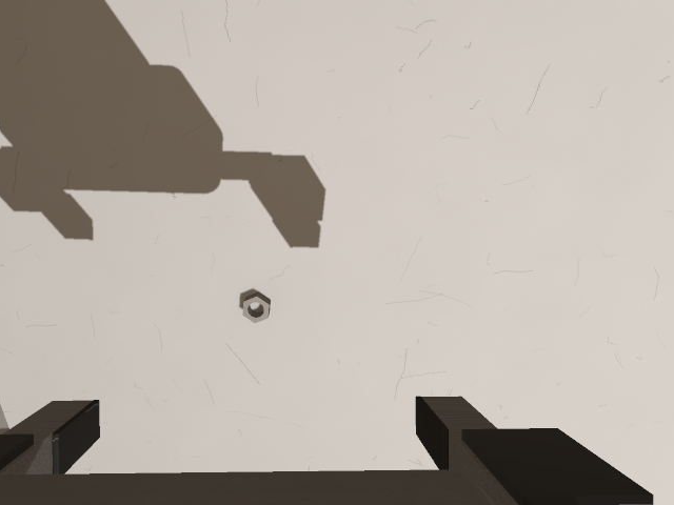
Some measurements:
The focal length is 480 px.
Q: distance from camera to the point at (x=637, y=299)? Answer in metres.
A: 0.245 metres
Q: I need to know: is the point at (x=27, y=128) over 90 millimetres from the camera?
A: Yes
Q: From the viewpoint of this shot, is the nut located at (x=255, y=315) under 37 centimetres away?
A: Yes
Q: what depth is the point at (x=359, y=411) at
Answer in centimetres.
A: 26.3 centimetres
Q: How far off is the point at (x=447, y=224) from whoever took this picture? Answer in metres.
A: 0.234 metres
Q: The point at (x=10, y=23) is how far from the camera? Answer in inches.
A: 8.1 inches
